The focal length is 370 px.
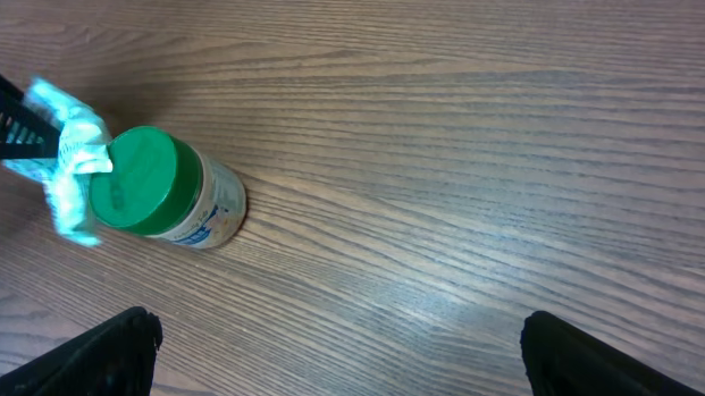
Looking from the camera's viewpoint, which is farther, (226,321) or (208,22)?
(208,22)

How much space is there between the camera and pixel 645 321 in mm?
206

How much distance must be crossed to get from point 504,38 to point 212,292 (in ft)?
0.964

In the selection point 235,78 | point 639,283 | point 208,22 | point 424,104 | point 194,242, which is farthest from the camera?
point 208,22

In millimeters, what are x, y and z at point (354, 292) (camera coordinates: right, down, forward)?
(2, 64, 252)

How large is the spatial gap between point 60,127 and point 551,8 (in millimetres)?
371

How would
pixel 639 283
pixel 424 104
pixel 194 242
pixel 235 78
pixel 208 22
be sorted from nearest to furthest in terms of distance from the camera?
1. pixel 639 283
2. pixel 194 242
3. pixel 424 104
4. pixel 235 78
5. pixel 208 22

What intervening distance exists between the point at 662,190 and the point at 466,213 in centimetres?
11.5

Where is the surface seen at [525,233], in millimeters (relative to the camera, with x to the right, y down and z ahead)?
(110, 22, 235)

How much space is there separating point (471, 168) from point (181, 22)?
33.2cm

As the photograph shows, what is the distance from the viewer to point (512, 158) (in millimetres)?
250

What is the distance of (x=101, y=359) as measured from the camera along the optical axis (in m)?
0.072

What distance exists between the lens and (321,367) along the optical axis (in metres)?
0.243

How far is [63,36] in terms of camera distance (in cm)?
42.3

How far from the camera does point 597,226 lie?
0.225 m

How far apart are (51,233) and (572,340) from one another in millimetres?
419

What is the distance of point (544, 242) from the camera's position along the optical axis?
0.755 feet

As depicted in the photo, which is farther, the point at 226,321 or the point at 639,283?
the point at 226,321

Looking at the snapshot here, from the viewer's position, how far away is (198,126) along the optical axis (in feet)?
1.082

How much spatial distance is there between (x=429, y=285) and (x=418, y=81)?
0.507 ft

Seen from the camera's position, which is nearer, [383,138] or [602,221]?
[602,221]

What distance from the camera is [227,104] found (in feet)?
1.077

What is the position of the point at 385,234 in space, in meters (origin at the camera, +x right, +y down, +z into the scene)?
(0.023, 0.025, 0.258)
